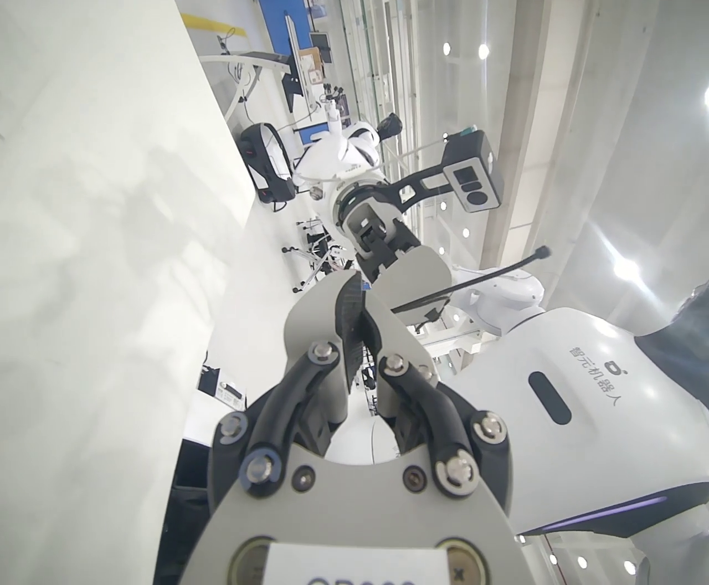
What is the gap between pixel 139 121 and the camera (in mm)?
275

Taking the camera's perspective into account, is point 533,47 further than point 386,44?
No

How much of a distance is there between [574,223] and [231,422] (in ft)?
14.830

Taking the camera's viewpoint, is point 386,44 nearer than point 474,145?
No

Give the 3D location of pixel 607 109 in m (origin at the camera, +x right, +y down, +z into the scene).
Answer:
(2.548, -1.895, 2.478)

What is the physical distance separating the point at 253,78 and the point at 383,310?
128.68 inches

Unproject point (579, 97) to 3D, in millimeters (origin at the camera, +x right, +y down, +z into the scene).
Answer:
(2468, -2212, 2757)

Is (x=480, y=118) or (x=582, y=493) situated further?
(x=480, y=118)

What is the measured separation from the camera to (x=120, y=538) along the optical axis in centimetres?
15.9

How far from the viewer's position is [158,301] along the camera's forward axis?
0.253 meters

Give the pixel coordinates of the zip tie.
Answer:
[499, 271]

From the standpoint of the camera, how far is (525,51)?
3.119 metres

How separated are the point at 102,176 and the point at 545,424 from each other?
1.746 ft

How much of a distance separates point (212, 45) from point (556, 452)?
3.356 m

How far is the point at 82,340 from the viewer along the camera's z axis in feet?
0.569

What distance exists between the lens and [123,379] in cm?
19.7

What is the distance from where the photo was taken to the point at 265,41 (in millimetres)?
3928

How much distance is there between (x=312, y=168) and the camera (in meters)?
0.309
